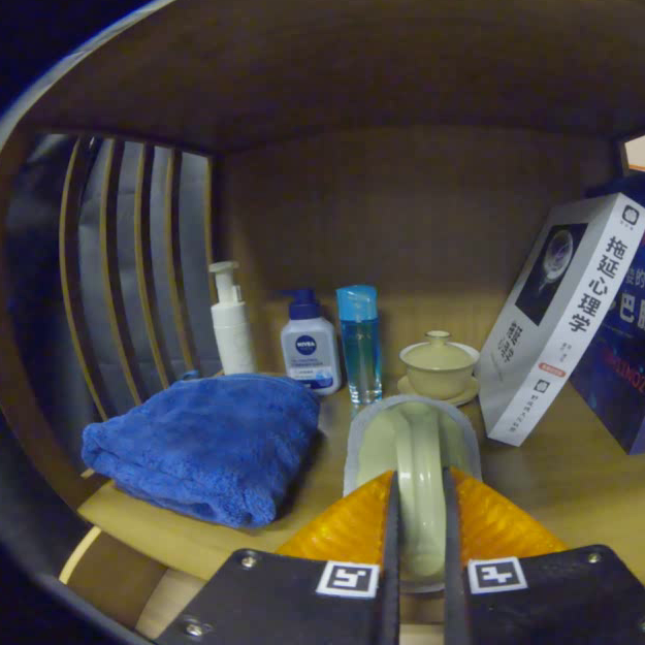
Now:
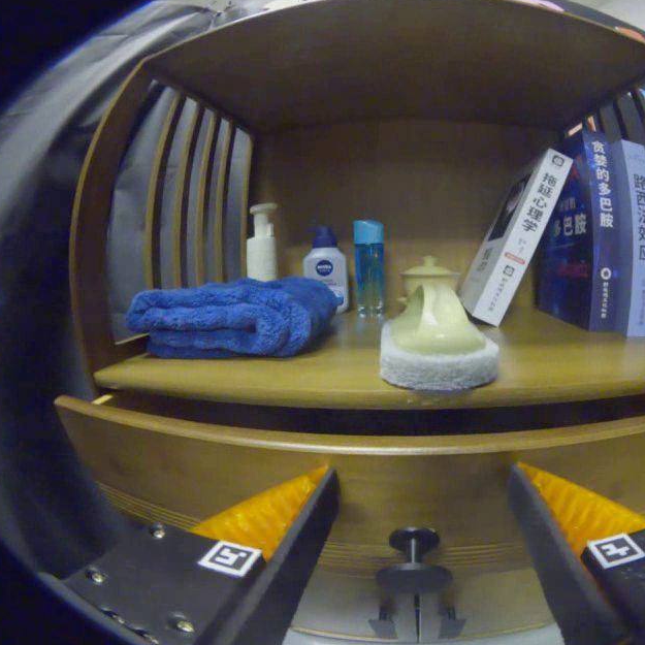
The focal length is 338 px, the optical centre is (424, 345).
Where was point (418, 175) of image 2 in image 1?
[426, 205]
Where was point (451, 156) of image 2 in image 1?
[470, 176]
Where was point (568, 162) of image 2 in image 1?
[644, 217]
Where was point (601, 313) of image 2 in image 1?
out of view
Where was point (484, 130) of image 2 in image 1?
[515, 138]
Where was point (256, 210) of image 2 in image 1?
[217, 269]
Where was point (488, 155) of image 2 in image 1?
[521, 174]
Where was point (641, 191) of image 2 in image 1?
out of view
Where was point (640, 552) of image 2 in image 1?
on the gripper
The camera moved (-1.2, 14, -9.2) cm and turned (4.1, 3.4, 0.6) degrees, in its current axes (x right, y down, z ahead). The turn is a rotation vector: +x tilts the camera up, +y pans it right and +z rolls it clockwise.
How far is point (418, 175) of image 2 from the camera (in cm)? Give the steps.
In image 1: (426, 205)
Lens distortion: too large to triangulate
Estimated depth ≈ 45.9 cm
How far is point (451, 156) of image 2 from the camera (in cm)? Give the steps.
In image 1: (470, 176)
Lens distortion: too large to triangulate
Estimated depth ≈ 45.0 cm
